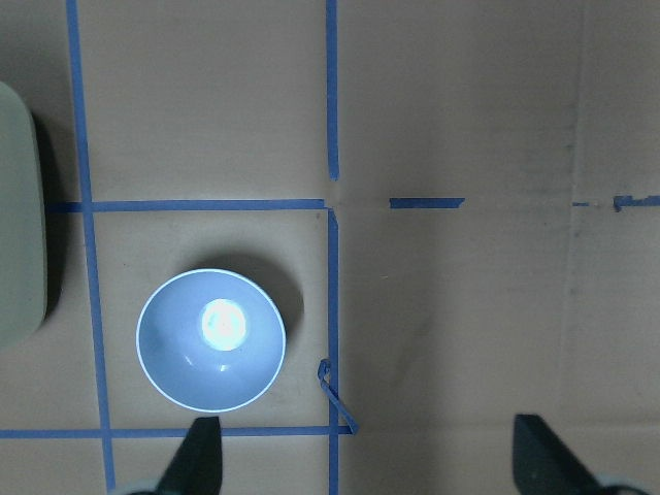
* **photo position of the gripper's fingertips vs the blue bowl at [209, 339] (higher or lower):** lower
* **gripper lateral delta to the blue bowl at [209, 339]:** 13.8 cm to the left
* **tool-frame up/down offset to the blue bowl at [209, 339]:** 6.9 cm down
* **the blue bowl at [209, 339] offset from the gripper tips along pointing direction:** 31.4 cm
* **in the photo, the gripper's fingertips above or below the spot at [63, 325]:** below
